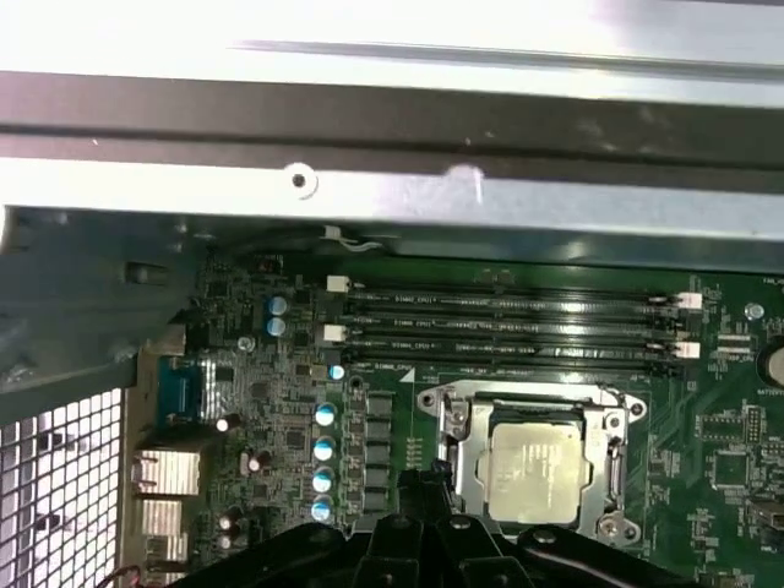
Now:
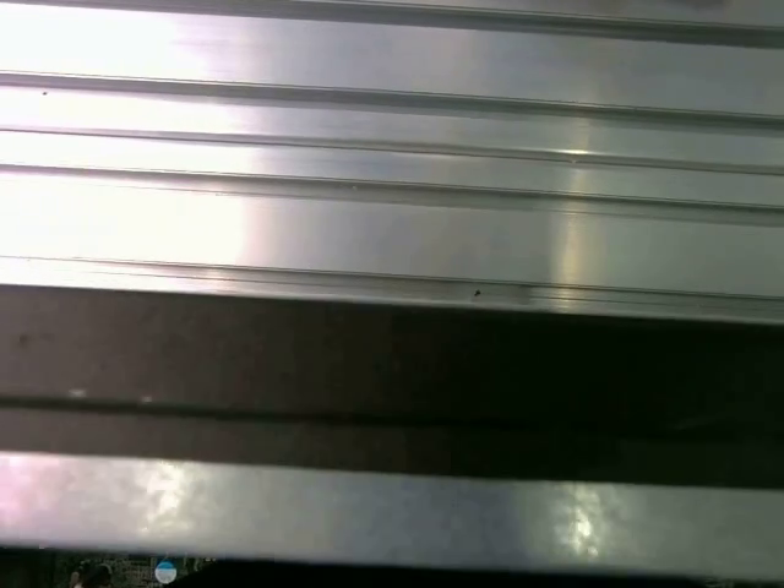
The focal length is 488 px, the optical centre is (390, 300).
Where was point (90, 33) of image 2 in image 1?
out of view
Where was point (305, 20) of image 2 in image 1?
out of view
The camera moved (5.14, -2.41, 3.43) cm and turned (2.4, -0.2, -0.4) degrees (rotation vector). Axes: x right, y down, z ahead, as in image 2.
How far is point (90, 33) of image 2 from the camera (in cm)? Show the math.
Match in image 1: out of view, so can't triangulate
Estimated depth ≈ 19.9 cm
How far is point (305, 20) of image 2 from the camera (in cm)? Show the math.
Match in image 1: out of view, so can't triangulate
Estimated depth ≈ 19.9 cm
